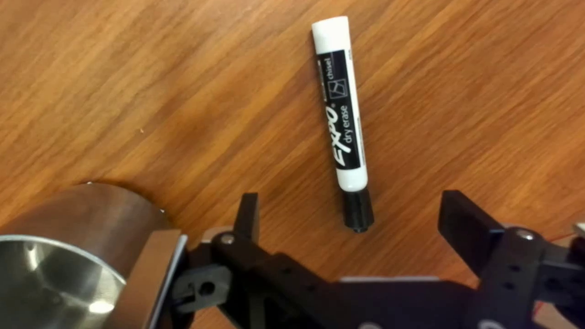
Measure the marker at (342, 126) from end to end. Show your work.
True span: about 12.4 cm
Edge pixels: (329, 19), (356, 231)
Span in pixels = sqrt((356 - 329)^2 + (231 - 19)^2) = 214 px
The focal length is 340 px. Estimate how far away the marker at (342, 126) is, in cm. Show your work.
Depth = focal length * true span / span in pixels = 340 * 12.4 / 214 = 19.7 cm
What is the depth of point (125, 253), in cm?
15.1
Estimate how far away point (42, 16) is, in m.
0.171
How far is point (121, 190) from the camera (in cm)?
19.4
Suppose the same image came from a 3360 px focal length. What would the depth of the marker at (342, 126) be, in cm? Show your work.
Depth = focal length * true span / span in pixels = 3360 * 12.4 / 214 = 194.7 cm
